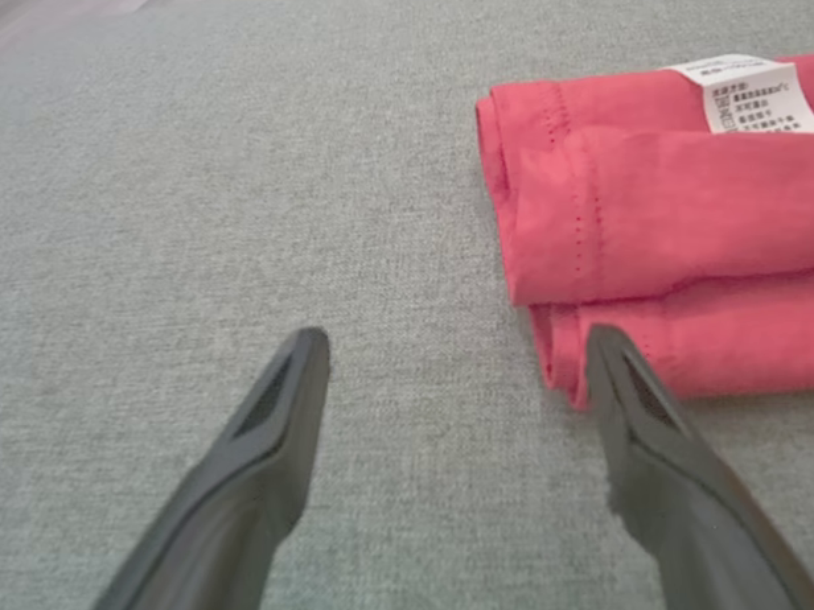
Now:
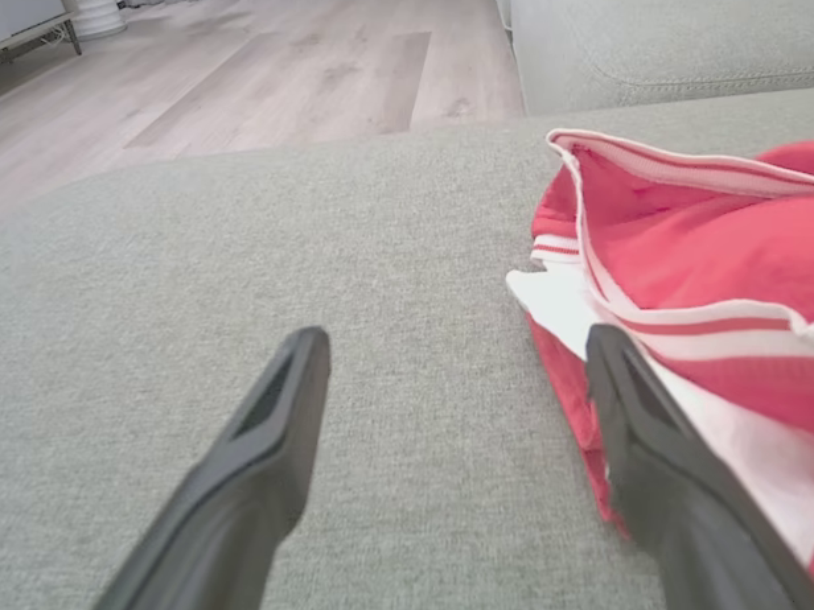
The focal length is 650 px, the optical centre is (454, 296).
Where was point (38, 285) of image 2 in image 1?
[10, 128]
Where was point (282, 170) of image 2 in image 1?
[282, 8]
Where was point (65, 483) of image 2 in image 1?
[32, 329]
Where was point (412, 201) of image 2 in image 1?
[432, 30]
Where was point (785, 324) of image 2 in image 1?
moved
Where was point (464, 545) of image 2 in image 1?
[499, 396]
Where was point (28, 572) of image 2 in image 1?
out of view
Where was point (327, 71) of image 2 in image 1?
out of view
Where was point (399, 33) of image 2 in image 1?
out of view
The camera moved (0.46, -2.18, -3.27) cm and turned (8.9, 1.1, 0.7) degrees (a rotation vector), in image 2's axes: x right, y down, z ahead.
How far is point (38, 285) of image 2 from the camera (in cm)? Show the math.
Same point in image 1: (10, 128)
Lens distortion: too large to triangulate
Depth by eye ≈ 30.4 cm
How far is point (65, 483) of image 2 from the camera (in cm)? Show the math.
Same point in image 1: (32, 329)
Lens distortion: small
Corrected for the turn = (32, 329) rotated by (-8.9, -1.1, -0.7) degrees = (6, 438)
Disparity in x = 6 - 65 = -59 px
Pixels from centre = 6 - 454 = -448 px
Depth = (focal length * move right - pixels from centre * move ahead) / disparity = (650 * 0.46 - (-448) * (-3.27)) / (-59) = (299 - 1464.96) / (-59) = -1165.96 / (-59) = 19.8 cm
